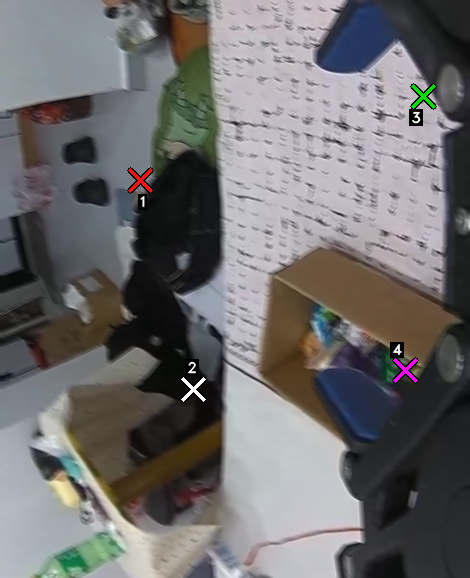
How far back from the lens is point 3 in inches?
14.3 inches
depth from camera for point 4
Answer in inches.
16.4 inches
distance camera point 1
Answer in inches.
65.6 inches
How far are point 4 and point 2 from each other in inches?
51.9 inches
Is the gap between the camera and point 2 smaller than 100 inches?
Yes
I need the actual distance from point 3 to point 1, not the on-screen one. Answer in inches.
56.1 inches
